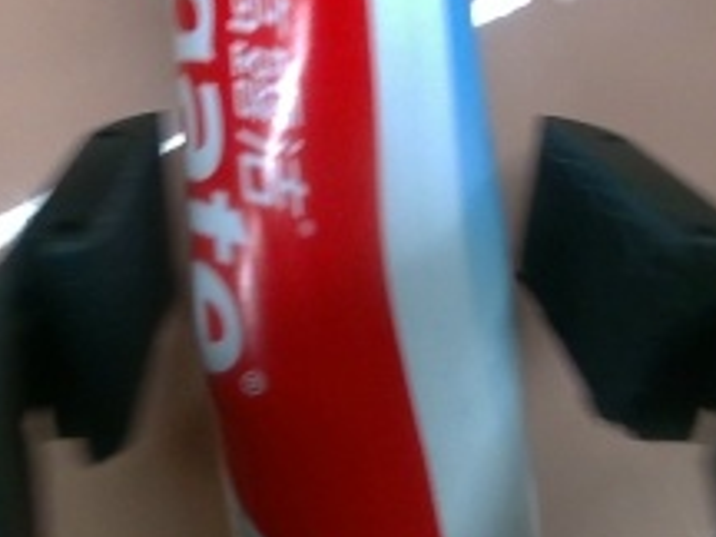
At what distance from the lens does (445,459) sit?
82 millimetres

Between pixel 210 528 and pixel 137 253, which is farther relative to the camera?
pixel 210 528

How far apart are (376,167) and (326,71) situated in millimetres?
12

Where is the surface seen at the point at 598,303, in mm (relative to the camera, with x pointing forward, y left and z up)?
(94, -30, -4)

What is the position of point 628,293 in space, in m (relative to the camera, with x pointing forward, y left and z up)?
(0.088, -0.032, -0.003)

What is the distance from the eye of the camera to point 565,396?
0.412 ft

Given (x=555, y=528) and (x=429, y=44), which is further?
(x=555, y=528)

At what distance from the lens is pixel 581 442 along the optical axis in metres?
0.129

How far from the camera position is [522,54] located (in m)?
0.124

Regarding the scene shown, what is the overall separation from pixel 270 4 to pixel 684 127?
8.2 centimetres

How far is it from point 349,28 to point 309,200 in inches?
0.76

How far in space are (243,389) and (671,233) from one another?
5.0 centimetres

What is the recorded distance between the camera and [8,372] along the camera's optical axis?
2.47 inches

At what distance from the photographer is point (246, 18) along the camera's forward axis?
3.04 inches

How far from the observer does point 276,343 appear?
80mm

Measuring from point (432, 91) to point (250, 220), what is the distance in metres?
0.025

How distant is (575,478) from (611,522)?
0.42 inches

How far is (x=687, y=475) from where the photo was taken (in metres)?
0.133

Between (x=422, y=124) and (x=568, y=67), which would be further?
(x=568, y=67)

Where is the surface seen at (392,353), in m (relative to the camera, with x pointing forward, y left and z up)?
(0.080, -0.004, -0.009)

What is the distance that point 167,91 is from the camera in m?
0.127
